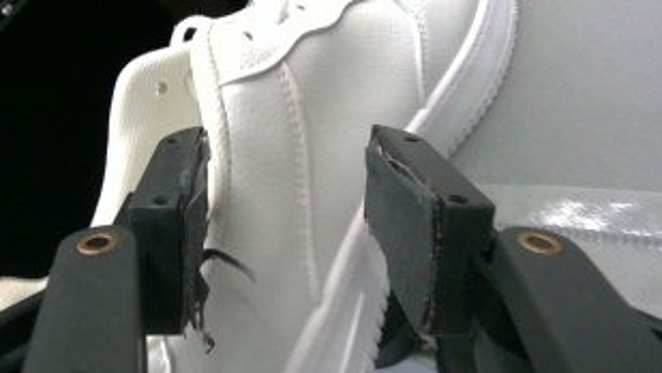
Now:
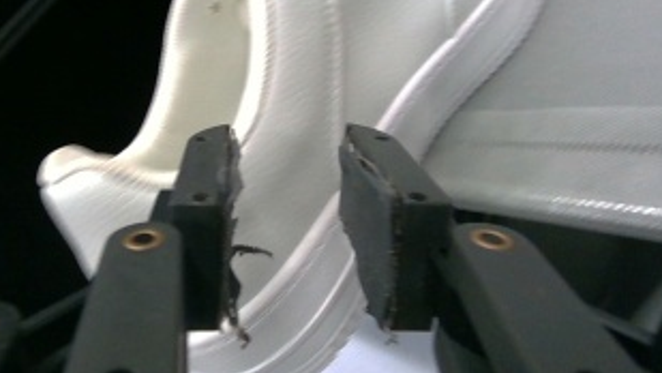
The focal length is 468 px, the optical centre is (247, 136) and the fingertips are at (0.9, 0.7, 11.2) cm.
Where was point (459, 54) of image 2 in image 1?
[433, 124]
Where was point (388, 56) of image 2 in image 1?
[358, 141]
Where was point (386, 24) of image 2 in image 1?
[356, 103]
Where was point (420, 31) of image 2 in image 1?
[391, 104]
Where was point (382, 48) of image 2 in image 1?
[350, 133]
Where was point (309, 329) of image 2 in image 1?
out of view
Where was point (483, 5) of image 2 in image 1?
[453, 68]
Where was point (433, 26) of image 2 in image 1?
[404, 98]
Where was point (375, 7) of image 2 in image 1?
[344, 86]
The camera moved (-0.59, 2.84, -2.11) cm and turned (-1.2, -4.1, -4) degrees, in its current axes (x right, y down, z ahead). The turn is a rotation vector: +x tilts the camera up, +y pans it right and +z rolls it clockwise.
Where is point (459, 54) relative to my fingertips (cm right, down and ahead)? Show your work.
Match in image 1: (433, 124)
Lens distortion: small
Without the rotation = (433, 124) rotated by (1.2, 4.1, 4) degrees = (474, 128)
Parallax in y = 128 - 54 = 74 px
Pixels from centre = 128 - 136 = -8 px
Depth = (focal length · move down - pixels from centre · move ahead) / parallax = (468 · 2.84 - (-8) · (-2.11)) / 74 = (1329.12 - 16.88) / 74 = 1312.24 / 74 = 17.7 cm
Right of the camera = (x - centre x) · depth / focal length = (459 - 247) · 17.7 / 468 = 8.0 cm
Down from the camera = (y - centre y) · depth / focal length = (54 - 136) · 17.7 / 468 = -3.1 cm
Offset = (right, down, depth) - fingertips = (8.0, -3.1, 17.7) - (0.9, 0.7, 11.2) = (7.1, -3.8, 6.5) cm
Between the fingers? no
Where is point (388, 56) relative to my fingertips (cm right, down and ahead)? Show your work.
Match in image 1: (358, 141)
Lens distortion: small
Without the rotation = (358, 141) rotated by (1.2, 4.1, 4) degrees = (394, 140)
Parallax in y = 140 - 56 = 84 px
Pixels from centre = 140 - 136 = 4 px
Depth = (focal length · move down - pixels from centre · move ahead) / parallax = (468 · 2.84 - 4 · (-2.11)) / 84 = (1329.12 - (-8.44)) / 84 = 1337.56 / 84 = 15.9 cm
Right of the camera = (x - centre x) · depth / focal length = (388 - 247) · 15.9 / 468 = 4.8 cm
Down from the camera = (y - centre y) · depth / focal length = (56 - 136) · 15.9 / 468 = -2.7 cm
Offset = (right, down, depth) - fingertips = (4.8, -2.7, 15.9) - (0.9, 0.7, 11.2) = (3.9, -3.4, 4.7) cm
Between the fingers? no
